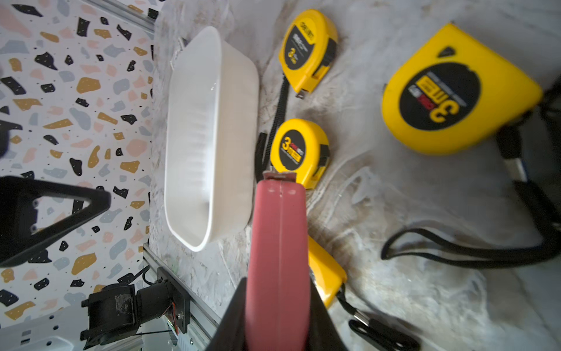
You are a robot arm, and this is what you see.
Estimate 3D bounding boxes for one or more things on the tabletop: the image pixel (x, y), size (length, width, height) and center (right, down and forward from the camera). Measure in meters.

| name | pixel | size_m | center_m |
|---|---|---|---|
| yellow tape measure | [307, 52] | [0.052, 0.051, 0.028] | [0.029, -0.105, 0.182] |

